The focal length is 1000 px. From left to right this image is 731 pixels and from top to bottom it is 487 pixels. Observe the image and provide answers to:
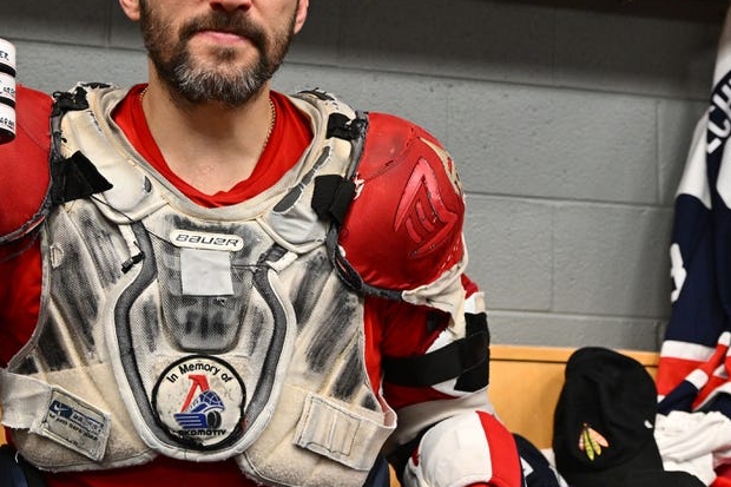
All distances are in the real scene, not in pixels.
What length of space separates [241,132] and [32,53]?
895mm

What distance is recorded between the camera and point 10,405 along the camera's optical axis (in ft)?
3.71

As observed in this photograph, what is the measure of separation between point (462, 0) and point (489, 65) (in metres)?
0.16

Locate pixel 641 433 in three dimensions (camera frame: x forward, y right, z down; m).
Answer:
(1.80, 0.48, 0.33)

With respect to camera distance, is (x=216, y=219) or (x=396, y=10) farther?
(x=396, y=10)

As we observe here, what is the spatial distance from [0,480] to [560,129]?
5.11 ft

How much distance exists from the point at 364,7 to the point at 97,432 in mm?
1358

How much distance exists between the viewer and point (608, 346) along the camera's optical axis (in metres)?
2.29

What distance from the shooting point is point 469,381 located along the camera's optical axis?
1338mm

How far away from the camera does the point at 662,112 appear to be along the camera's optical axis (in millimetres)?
2395

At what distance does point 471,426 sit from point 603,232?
1.13m

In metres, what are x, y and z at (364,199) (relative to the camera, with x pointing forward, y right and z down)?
(1.27, 0.00, -0.05)

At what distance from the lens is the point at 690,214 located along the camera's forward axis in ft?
7.37

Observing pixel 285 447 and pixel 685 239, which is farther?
pixel 685 239

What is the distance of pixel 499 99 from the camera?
2.30 metres

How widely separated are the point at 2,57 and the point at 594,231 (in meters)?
1.71

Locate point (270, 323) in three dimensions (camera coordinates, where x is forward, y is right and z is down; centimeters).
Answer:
(118, -11, 9)

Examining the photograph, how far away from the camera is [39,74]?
2012 millimetres

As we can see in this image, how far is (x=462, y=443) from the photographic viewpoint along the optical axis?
1.26m

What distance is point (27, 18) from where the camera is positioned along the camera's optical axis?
2010 mm

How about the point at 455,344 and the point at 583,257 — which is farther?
the point at 583,257
